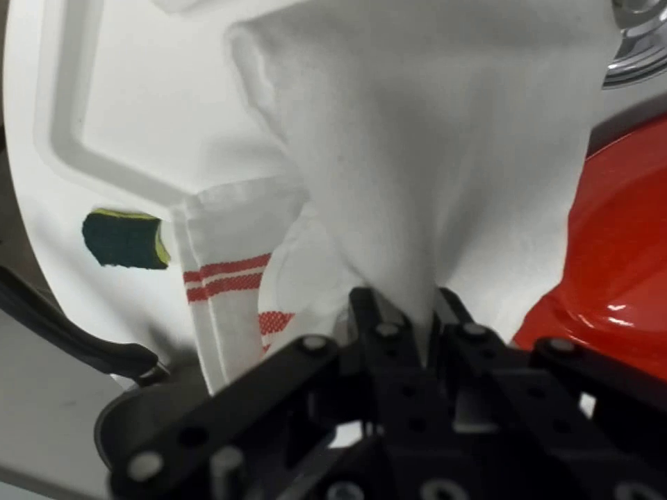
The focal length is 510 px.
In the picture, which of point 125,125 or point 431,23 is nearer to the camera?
point 431,23

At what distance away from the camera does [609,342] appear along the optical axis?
16.44 inches

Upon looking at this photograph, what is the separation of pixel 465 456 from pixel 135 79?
12.83 inches

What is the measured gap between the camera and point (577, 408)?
0.097 metres

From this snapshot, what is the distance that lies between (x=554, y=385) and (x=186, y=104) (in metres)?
0.297

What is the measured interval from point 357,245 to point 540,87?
0.306ft

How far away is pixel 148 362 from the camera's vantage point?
47.0 cm

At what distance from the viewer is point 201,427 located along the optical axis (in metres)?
0.093

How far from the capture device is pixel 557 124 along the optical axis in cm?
19.2

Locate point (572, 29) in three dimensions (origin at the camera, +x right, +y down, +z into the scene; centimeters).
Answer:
(8.4, -7.8, 18.6)

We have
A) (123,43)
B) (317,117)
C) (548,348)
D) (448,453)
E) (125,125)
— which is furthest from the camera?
(125,125)

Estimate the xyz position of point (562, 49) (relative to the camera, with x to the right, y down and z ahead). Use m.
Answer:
(0.079, -0.070, 0.183)

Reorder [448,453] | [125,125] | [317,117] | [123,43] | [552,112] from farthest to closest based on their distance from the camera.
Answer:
[125,125]
[123,43]
[552,112]
[317,117]
[448,453]

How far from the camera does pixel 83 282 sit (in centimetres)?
47.7

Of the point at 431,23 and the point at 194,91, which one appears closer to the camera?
the point at 431,23

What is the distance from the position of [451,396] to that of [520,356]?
0.78 inches

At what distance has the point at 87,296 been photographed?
1.608 ft

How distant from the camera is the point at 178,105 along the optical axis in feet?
1.101

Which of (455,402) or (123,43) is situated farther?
(123,43)

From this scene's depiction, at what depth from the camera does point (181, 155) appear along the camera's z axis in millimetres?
362

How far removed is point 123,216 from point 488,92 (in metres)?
0.320

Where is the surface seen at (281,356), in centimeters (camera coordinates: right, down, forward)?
(-1.2, 2.5, 11.7)

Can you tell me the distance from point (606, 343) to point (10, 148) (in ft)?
1.628
